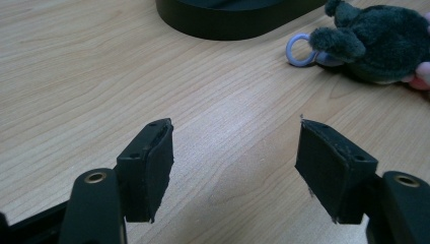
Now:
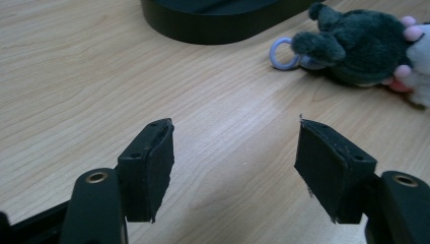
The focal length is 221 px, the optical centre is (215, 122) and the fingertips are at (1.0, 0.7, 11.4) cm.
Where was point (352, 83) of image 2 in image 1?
[370, 80]
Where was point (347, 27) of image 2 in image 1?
[367, 23]
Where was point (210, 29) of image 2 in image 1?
[225, 25]
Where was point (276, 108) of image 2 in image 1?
[293, 104]
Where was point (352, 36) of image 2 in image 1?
[373, 31]
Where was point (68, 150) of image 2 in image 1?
[86, 144]
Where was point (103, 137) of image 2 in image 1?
[121, 131]
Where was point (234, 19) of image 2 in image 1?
[251, 15]
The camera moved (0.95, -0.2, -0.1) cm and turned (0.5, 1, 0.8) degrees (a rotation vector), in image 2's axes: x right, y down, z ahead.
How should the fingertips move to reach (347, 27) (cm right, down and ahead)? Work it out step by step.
In image 1: (367, 23)
Lens distortion: small, but the shift is too small to rely on once the turn is undone
Depth ≈ 17.2 cm
Right of the camera = (x − centre x) × depth / focal length = (347 − 215) × 17.2 / 221 = 10.3 cm
Down from the camera = (y − centre y) × depth / focal length = (27 − 122) × 17.2 / 221 = -7.4 cm
From the fingertips = (right, down, depth) − fingertips = (10.3, -7.4, 17.2) − (1.0, 0.7, 11.4) = (9.3, -8.1, 5.8) cm
Would the fingertips close on that exact spot? no
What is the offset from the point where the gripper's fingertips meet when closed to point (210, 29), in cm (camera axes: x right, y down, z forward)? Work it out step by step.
In image 1: (225, 25)
Lens distortion: small
Corrected for the turn = (225, 25) rotated by (-0.5, -1, -0.8) degrees = (220, 27)
Shift in x = 220 − 210 = 10 px
Pixels from centre = 220 − 215 = 5 px
Depth = (focal length × move right − pixels from centre × move ahead) / shift = (221 × 0.95 − 5 × (-0.1)) / 10 = (209.95 − (-0.5)) / 10 = 210.45 / 10 = 21.0 cm
Right of the camera = (x − centre x) × depth / focal length = (210 − 215) × 21.0 / 221 = -0.5 cm
Down from the camera = (y − centre y) × depth / focal length = (29 − 122) × 21.0 / 221 = -8.8 cm
From the fingertips = (right, down, depth) − fingertips = (-0.5, -8.8, 21.0) − (1.0, 0.7, 11.4) = (-1.5, -9.5, 9.6) cm
Would the fingertips close on that exact spot? no
